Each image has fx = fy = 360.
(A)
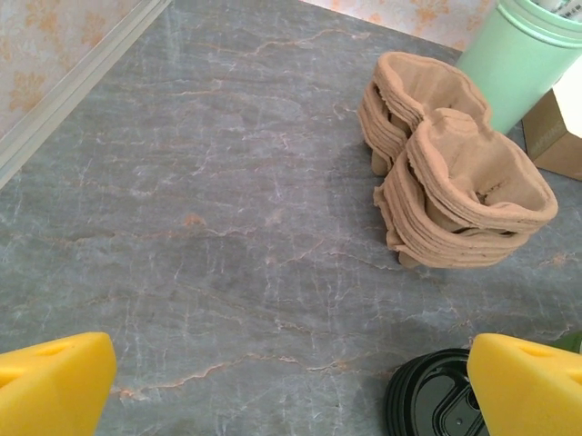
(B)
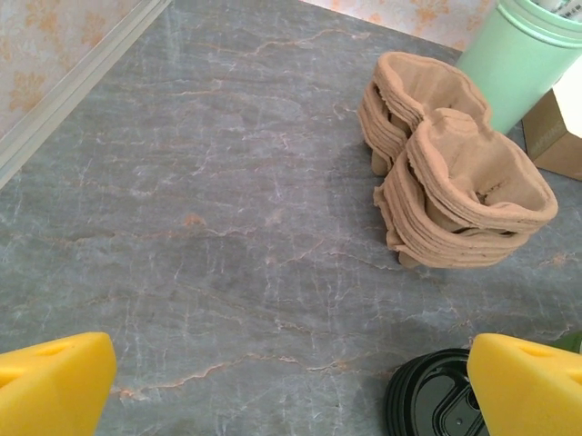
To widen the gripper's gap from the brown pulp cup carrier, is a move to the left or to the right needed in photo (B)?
Left
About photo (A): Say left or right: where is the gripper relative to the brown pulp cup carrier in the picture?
Left
